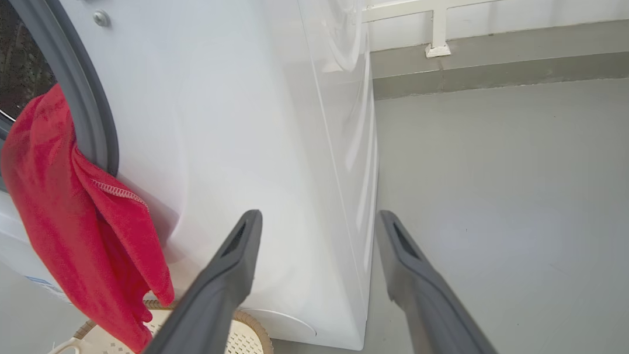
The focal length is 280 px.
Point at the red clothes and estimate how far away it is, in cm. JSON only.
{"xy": [82, 225], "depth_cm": 24.5}
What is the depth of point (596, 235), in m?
0.461
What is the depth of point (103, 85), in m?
0.184
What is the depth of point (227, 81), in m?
0.143
